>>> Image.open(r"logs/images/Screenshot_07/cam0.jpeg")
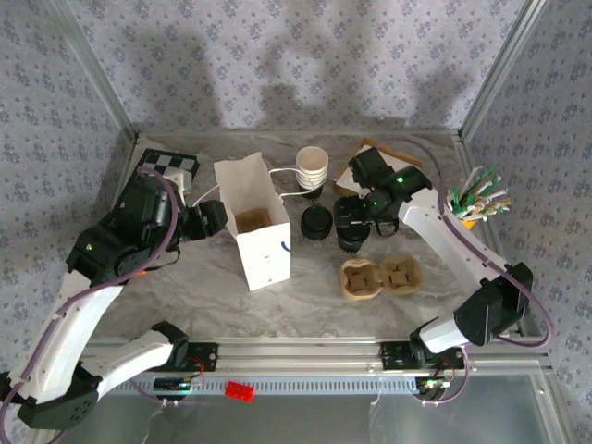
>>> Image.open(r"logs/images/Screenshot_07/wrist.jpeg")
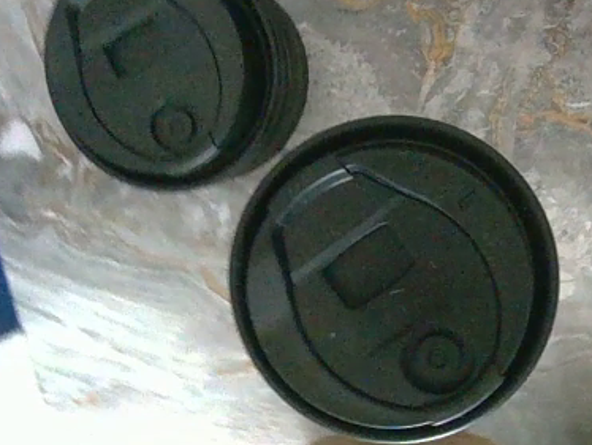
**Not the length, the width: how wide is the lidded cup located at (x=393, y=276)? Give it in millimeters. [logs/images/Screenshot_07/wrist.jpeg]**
82

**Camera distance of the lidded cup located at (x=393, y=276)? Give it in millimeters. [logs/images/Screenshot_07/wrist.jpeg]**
151

